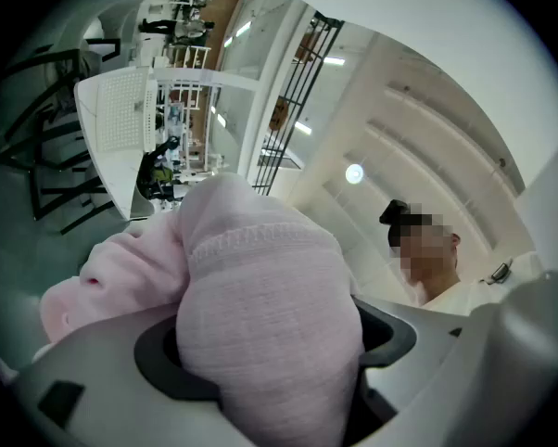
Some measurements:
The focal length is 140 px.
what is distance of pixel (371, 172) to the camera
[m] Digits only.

4.25

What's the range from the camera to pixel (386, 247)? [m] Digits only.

4.15

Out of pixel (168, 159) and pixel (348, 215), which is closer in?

pixel (168, 159)

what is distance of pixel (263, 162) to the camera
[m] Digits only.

4.10

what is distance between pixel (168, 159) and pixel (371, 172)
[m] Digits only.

5.96

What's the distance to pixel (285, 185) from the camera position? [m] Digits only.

5.60

